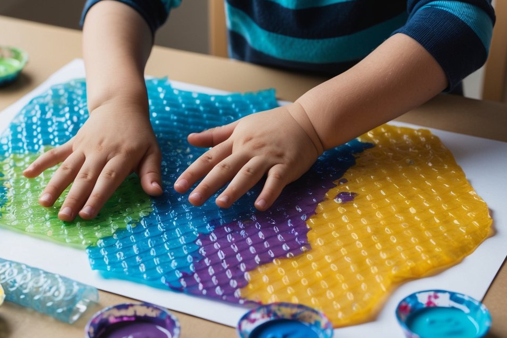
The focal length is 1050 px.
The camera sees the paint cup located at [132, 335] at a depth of 72.1cm.
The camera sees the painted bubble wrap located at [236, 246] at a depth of 81.3cm.
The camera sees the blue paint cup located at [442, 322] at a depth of 72.5cm.
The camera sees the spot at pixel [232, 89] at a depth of 105.7cm.
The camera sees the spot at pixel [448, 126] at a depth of 98.2cm.
